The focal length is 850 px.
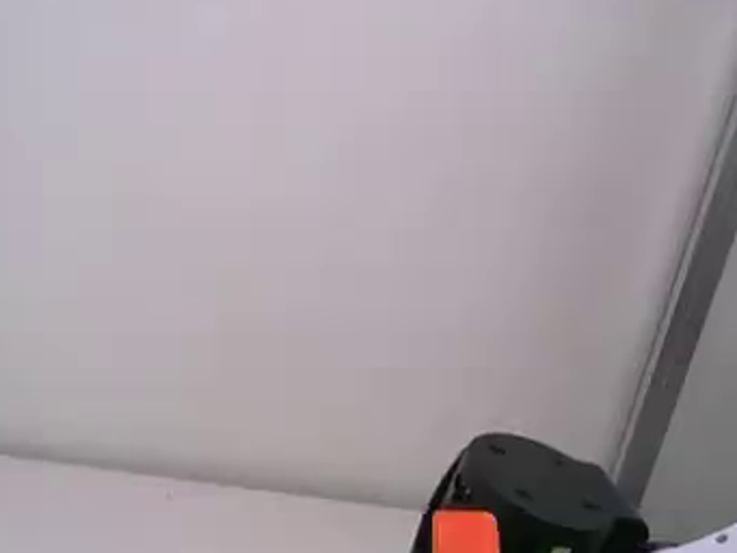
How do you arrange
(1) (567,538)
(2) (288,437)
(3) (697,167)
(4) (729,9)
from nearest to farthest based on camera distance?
(1) (567,538) < (4) (729,9) < (3) (697,167) < (2) (288,437)

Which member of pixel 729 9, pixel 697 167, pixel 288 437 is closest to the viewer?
pixel 729 9

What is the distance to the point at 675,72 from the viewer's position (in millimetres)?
836

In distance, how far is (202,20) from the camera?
824mm

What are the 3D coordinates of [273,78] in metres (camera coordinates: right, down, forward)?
(-0.091, -0.192, 0.841)

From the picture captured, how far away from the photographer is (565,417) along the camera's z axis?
0.97m

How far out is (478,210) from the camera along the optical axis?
88.5 centimetres

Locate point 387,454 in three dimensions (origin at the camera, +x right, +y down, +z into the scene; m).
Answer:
(0.024, 0.209, 0.983)

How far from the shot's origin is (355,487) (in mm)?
999

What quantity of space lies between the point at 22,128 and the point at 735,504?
2.971 ft

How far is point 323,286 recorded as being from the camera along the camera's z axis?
3.003 feet

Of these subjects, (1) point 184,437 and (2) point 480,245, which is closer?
(2) point 480,245

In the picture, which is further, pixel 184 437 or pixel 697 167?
pixel 184 437

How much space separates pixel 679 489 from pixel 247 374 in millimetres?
534

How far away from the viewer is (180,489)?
0.97m

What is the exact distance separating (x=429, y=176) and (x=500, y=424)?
30.6 cm

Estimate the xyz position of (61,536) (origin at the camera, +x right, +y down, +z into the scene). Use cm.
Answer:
(-30.6, 26.1, 86.1)

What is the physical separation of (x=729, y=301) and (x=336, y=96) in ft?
1.59

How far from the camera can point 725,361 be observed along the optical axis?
3.060 feet

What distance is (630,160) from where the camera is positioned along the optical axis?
867 mm

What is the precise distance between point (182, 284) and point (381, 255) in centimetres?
21.3

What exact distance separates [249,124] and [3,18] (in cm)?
24.3
